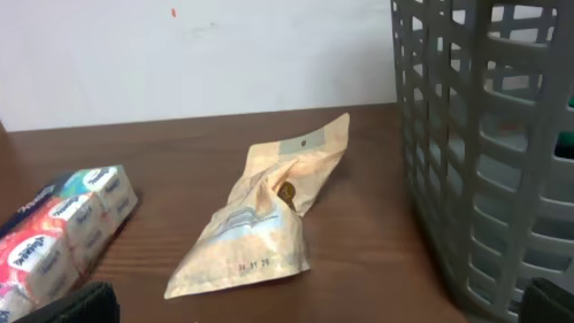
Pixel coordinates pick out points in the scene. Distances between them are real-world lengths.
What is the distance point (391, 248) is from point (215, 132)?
354 mm

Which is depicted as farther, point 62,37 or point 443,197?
point 62,37

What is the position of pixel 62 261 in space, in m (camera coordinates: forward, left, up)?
(0.313, 0.189, -0.084)

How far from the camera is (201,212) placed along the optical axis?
1.377 ft

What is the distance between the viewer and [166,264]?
35.2cm

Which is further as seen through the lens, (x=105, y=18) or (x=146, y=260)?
(x=105, y=18)

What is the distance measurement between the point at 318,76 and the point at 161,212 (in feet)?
1.08

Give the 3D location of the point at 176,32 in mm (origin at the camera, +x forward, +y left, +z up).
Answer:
(581, 169, 197)

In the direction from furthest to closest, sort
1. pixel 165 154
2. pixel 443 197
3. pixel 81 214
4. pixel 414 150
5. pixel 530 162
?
pixel 165 154
pixel 81 214
pixel 414 150
pixel 443 197
pixel 530 162

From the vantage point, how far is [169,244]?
0.38 m

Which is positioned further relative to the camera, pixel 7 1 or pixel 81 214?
pixel 7 1

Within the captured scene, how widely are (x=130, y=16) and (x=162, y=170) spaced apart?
249mm

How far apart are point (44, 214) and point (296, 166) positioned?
0.24 m

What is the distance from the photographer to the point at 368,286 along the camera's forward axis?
0.30 meters

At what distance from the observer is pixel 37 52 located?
0.61 meters

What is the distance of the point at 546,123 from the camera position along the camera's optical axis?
0.483ft

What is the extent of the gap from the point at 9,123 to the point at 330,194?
2.033 ft

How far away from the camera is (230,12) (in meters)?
0.56

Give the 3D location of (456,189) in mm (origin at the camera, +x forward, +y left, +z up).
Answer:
(222, -102, -17)

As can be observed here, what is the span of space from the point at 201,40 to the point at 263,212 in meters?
0.37

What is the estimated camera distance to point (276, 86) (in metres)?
0.62

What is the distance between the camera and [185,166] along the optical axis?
0.51m

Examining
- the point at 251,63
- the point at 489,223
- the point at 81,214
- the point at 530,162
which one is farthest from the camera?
the point at 251,63
